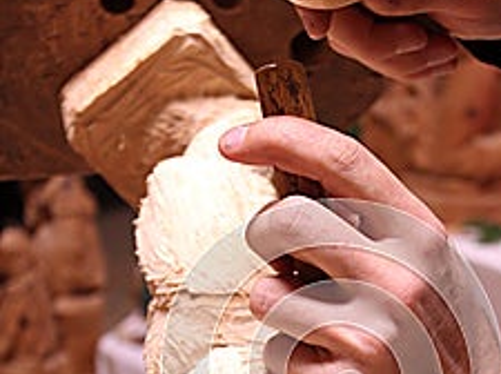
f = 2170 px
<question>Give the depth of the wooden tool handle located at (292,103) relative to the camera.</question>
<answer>~92.1 cm.</answer>
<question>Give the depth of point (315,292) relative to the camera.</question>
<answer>~89.4 cm.</answer>
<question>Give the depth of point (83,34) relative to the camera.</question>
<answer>~110.8 cm.</answer>
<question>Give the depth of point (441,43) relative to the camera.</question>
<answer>~117.4 cm.</answer>
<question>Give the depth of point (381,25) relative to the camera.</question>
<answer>~109.7 cm.</answer>
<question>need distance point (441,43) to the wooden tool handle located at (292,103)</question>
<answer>~27.1 cm.</answer>
